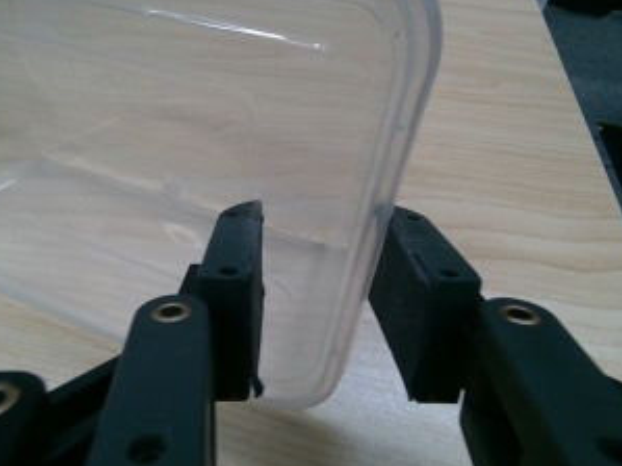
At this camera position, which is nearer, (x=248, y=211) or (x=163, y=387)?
(x=163, y=387)

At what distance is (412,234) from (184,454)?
0.062 m

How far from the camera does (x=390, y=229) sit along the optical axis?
0.096 metres

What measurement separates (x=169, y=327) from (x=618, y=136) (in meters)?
1.540

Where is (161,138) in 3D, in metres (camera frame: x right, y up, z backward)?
(-0.070, 0.044, -0.207)

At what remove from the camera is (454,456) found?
0.426 feet

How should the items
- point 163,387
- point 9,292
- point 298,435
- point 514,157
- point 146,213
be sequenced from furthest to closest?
point 514,157, point 146,213, point 9,292, point 298,435, point 163,387

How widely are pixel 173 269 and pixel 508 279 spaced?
12.3 cm

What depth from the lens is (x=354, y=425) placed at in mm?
133

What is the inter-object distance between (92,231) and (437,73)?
202 mm

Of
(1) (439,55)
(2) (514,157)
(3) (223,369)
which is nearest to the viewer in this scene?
(3) (223,369)

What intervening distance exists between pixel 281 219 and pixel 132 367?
5.15 inches

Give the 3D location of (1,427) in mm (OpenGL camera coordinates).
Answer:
(-35, -22, -48)

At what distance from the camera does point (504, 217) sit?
19.2 cm

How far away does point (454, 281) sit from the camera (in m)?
0.075

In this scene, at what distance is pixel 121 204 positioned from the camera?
182mm

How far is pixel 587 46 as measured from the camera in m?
1.677

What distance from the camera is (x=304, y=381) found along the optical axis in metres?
0.138

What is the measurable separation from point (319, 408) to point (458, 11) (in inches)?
11.49

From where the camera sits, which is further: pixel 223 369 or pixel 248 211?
pixel 248 211

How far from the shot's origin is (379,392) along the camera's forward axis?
14.0cm

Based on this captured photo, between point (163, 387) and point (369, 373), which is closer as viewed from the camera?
point (163, 387)

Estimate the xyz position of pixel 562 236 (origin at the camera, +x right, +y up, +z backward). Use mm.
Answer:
(101, -1, -187)
